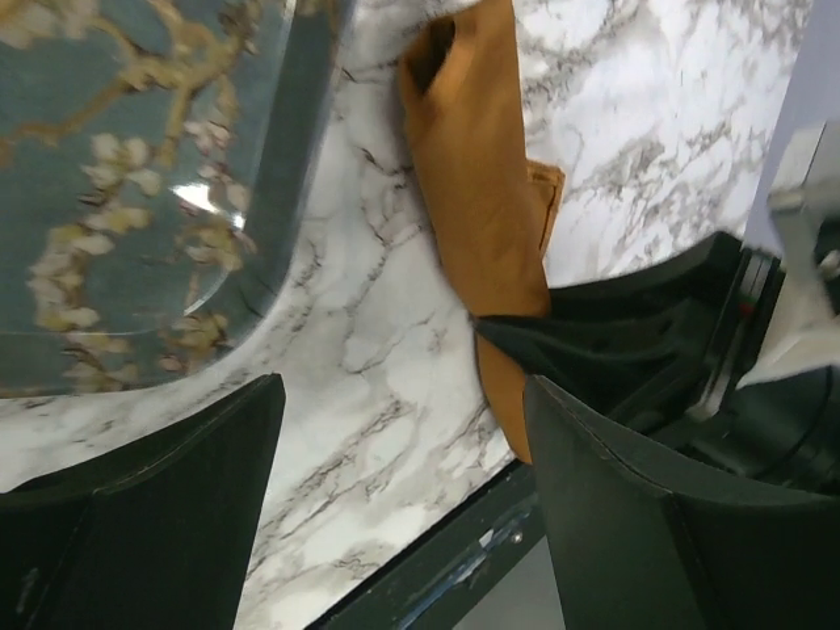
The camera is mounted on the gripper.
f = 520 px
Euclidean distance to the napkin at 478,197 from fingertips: 3.7 in
